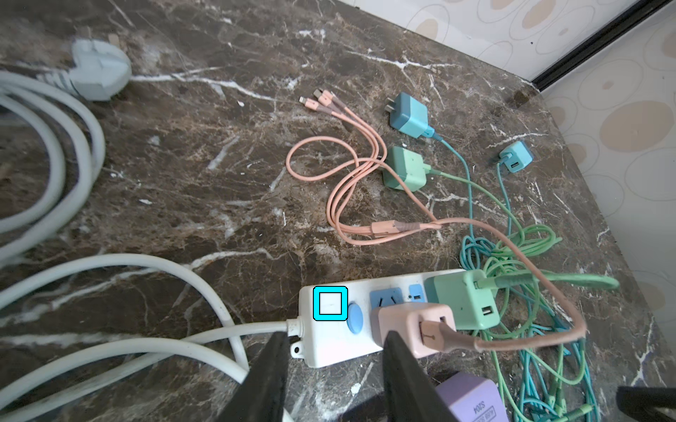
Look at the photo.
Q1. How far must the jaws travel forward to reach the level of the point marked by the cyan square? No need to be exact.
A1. 68 mm

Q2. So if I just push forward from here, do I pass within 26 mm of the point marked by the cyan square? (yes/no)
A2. No

